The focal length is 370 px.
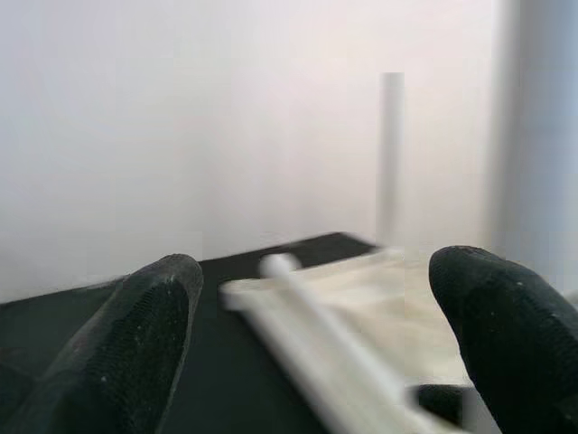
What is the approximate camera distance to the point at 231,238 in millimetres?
803

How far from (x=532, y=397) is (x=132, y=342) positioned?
7.2 cm

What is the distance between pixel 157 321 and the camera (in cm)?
7.2

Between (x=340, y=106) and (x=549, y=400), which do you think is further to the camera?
(x=340, y=106)

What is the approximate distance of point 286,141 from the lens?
2.590 feet

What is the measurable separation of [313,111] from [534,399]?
776 mm

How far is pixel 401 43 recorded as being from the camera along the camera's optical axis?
82.4cm

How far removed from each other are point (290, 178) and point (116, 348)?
758 millimetres

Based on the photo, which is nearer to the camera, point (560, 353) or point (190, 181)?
point (560, 353)

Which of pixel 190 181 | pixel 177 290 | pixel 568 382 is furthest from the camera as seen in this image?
pixel 190 181

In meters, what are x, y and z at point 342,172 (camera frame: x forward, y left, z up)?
(0.851, -0.124, 0.104)

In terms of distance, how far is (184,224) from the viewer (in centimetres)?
76.3

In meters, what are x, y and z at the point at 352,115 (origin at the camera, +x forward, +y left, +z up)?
(0.826, -0.144, 0.230)

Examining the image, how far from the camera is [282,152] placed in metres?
0.792

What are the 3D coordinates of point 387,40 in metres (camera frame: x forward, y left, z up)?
(0.813, -0.222, 0.397)

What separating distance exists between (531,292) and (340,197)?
31.70 inches

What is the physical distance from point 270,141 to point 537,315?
29.15 inches

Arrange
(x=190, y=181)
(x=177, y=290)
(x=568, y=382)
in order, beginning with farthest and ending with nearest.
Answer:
(x=190, y=181) → (x=177, y=290) → (x=568, y=382)

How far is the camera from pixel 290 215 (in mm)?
835

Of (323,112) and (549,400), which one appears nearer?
(549,400)

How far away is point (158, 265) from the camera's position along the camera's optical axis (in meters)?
0.086

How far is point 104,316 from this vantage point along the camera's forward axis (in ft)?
0.221

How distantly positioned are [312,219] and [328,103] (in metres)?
0.263
